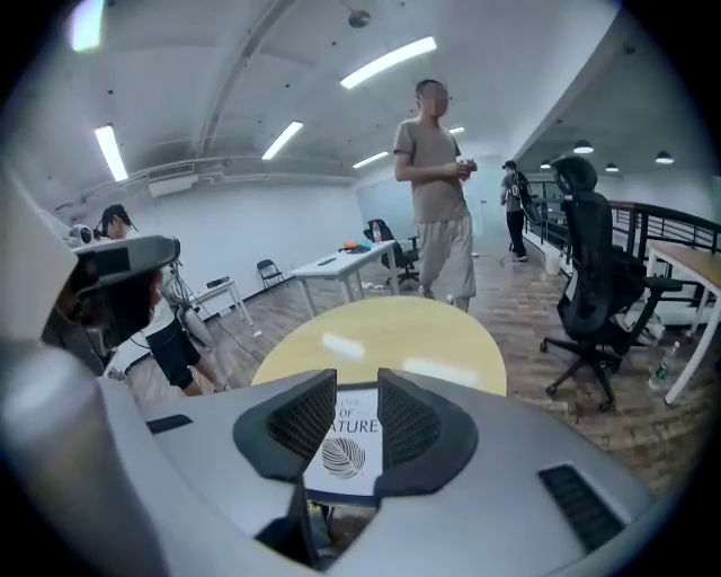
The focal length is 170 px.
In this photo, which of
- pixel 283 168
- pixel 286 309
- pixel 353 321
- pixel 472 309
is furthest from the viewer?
pixel 283 168

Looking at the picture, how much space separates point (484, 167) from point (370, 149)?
12.630 ft

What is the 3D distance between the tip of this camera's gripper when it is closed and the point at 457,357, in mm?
321

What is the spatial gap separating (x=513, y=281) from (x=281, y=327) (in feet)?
10.457

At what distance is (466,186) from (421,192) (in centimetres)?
495.8

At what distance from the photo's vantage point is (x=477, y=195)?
415.9cm

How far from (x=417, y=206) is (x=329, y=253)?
4.985m

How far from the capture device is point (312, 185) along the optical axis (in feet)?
16.637

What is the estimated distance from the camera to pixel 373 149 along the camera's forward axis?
511.5 centimetres

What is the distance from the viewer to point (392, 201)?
5783 mm

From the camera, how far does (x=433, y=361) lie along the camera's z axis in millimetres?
332

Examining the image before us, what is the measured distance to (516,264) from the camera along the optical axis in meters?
2.175

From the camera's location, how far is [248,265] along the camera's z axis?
378.6 centimetres

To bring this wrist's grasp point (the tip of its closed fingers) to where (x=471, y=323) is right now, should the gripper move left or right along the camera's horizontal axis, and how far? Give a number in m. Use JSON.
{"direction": "right", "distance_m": 0.303}

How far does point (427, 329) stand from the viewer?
0.429m

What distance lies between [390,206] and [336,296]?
471.7cm

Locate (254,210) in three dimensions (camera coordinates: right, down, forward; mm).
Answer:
(-2681, -1968, 3767)

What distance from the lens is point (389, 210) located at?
236.27 inches

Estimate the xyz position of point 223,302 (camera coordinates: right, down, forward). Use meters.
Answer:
(-3.076, 0.367, 3.289)

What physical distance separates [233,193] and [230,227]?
0.875 m

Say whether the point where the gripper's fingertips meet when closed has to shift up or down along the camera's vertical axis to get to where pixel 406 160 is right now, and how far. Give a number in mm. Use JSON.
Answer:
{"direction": "up", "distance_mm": 856}

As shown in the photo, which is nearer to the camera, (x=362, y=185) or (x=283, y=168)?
(x=283, y=168)

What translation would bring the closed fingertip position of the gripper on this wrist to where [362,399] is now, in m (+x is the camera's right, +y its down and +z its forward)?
(0.014, 0.151, 0.168)

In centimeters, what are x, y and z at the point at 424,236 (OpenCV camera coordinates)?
(47.2, -36.2, 114.7)

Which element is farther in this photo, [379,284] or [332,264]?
[379,284]

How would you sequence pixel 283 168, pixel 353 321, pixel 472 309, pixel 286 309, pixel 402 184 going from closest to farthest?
pixel 353 321 → pixel 472 309 → pixel 286 309 → pixel 283 168 → pixel 402 184
